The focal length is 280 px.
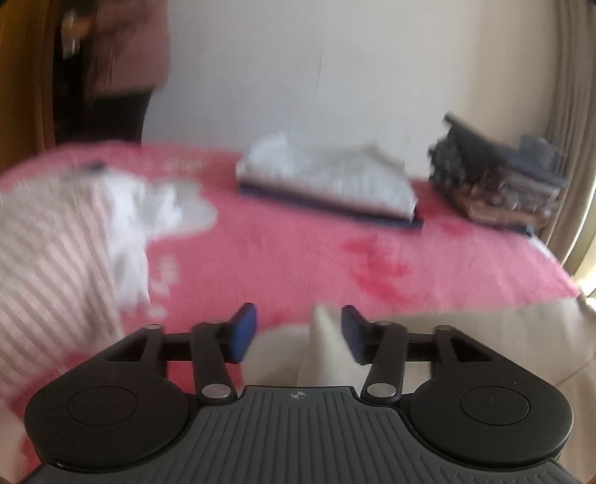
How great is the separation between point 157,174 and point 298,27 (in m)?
1.057

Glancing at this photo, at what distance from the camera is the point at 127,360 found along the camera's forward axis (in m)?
0.073

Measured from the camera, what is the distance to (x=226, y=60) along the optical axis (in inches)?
43.28

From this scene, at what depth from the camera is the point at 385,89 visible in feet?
3.706

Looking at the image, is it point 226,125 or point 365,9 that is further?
point 226,125

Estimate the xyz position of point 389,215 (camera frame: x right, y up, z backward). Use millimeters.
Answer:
(134, 43, -400)

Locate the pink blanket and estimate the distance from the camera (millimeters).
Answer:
(279, 253), 306 millimeters

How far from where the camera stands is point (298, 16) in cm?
96.4

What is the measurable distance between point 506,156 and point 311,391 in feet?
1.713

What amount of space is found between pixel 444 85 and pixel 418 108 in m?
0.196

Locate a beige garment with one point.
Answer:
(497, 332)

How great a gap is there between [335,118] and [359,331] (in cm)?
130.4

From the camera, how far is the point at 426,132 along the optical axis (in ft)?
3.992

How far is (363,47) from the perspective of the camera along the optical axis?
102.9 centimetres

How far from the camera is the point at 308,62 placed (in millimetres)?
1092

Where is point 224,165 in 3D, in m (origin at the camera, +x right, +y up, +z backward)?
(-0.146, 0.154, -0.518)

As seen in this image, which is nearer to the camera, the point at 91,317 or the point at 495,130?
the point at 91,317

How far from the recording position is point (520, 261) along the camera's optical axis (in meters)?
0.359

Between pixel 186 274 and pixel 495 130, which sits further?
pixel 495 130
